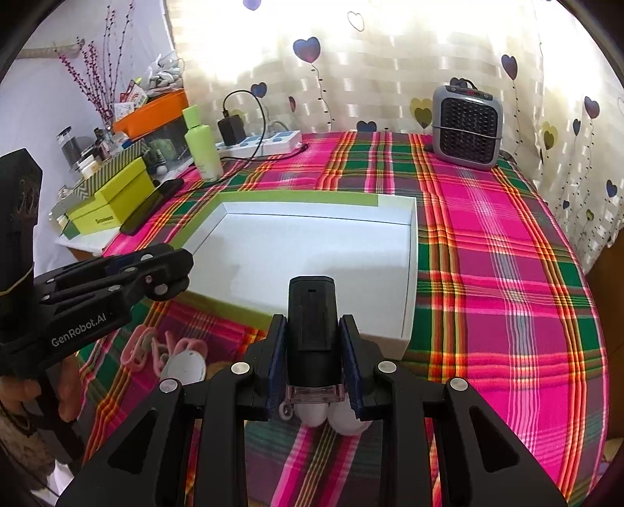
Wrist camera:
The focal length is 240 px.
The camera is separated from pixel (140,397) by 0.15 m.
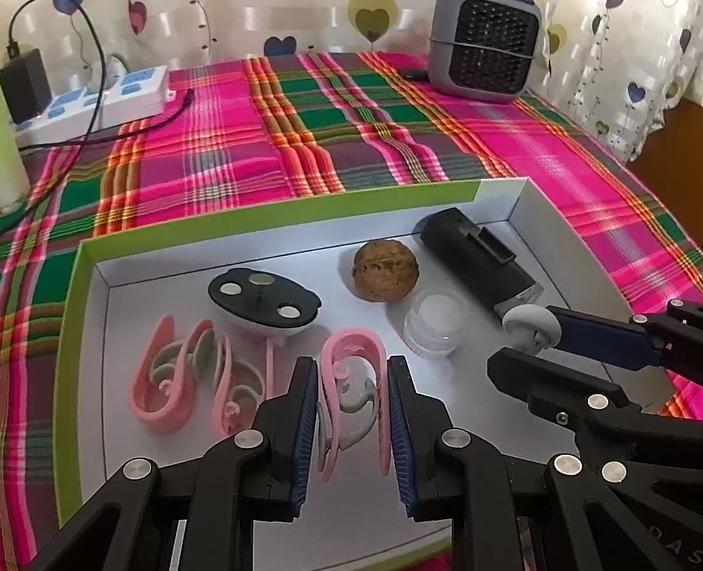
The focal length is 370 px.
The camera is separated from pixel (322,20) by 0.39 m.
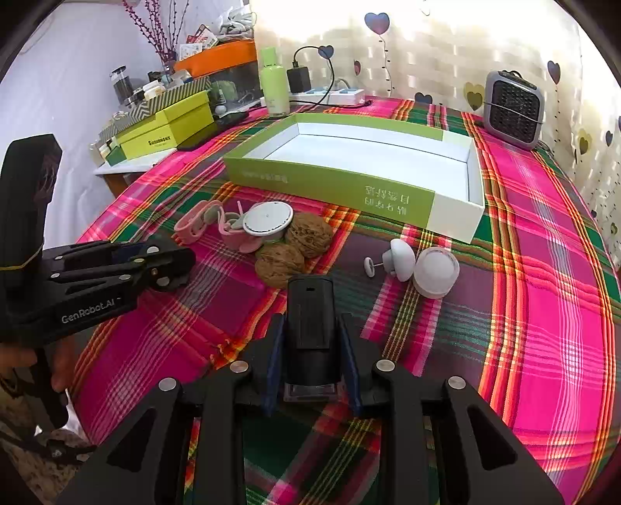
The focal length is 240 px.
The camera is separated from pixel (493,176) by 0.20 m.
